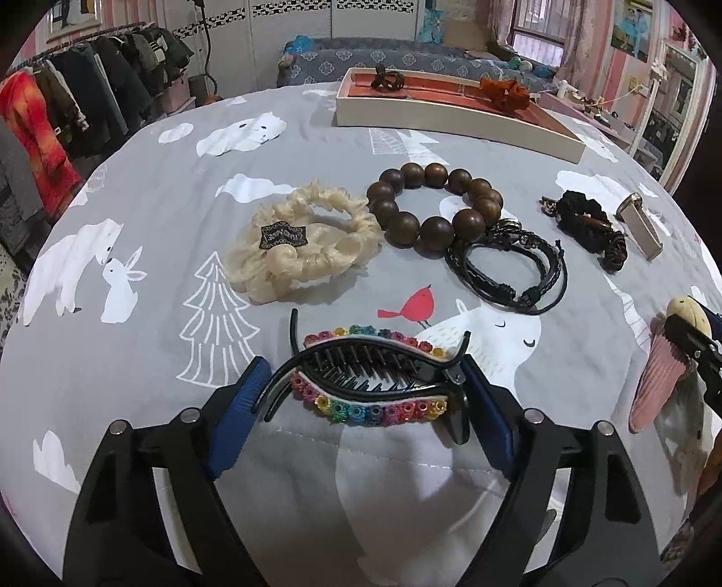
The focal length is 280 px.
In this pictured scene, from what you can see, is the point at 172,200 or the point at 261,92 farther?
the point at 261,92

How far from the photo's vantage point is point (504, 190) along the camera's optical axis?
0.208 meters

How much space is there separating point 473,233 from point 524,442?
0.115 m

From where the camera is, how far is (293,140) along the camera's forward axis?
25.0 cm

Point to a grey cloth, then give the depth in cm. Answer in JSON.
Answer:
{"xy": [149, 190], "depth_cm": 20.6}

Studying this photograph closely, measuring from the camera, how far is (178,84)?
1.668 metres

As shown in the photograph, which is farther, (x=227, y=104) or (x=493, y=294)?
(x=227, y=104)

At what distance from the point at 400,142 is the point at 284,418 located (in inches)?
10.07

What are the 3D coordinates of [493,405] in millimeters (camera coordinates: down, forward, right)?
(37, 76, 42)

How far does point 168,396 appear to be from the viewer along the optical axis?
10.3 centimetres

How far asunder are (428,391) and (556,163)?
338 millimetres

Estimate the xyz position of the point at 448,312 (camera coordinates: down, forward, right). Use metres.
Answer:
(0.012, 0.136, 0.044)

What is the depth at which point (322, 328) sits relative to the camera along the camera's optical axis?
0.131 m

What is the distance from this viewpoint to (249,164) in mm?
222

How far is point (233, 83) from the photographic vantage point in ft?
7.868

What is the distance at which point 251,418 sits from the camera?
8.7 cm

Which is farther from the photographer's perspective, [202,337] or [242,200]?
[242,200]

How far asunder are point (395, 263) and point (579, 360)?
121mm

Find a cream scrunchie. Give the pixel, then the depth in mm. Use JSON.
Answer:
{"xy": [303, 239], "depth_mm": 150}
